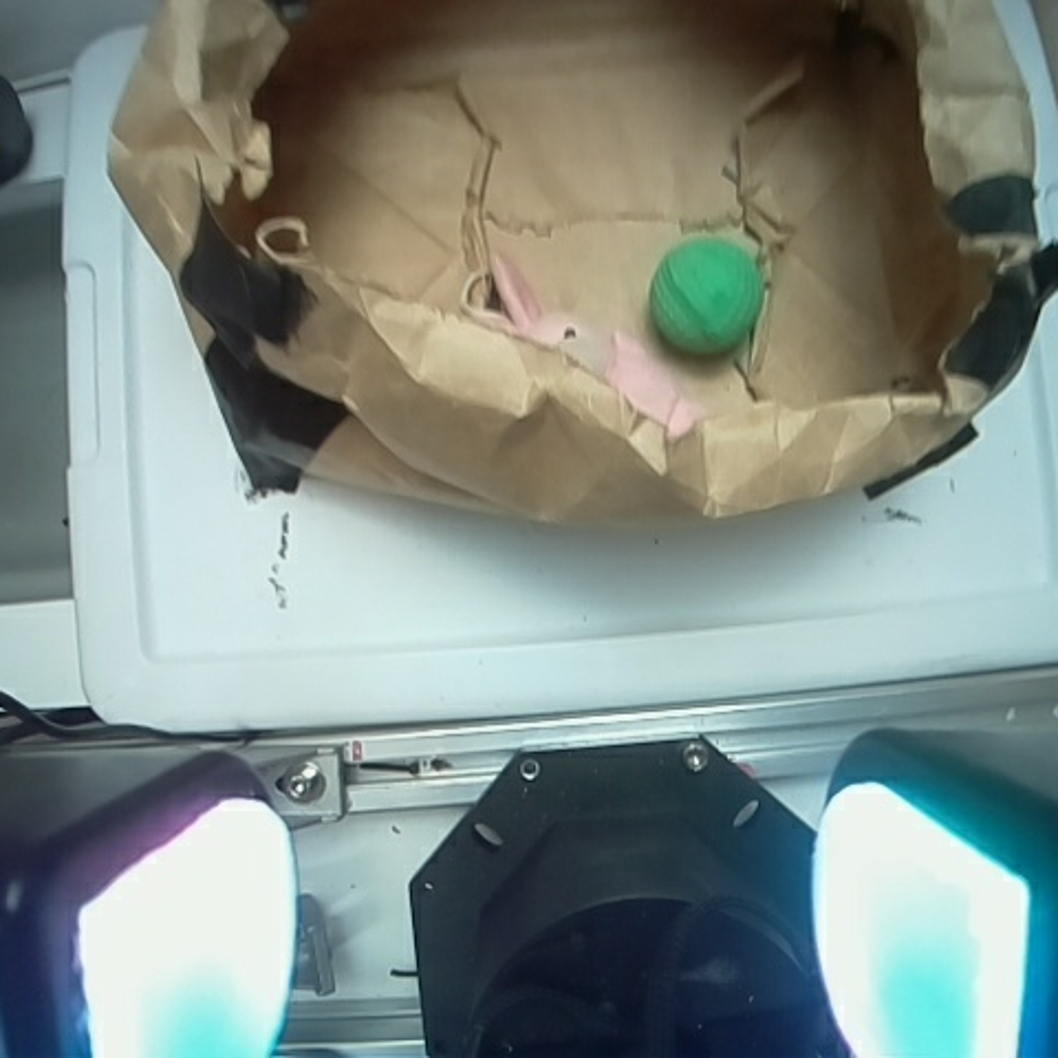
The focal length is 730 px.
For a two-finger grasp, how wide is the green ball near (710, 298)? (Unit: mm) ~40 mm
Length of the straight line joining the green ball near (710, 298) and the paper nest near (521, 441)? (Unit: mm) ~113 mm
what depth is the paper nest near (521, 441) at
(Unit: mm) ~188 mm
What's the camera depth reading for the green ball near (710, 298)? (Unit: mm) ~256 mm
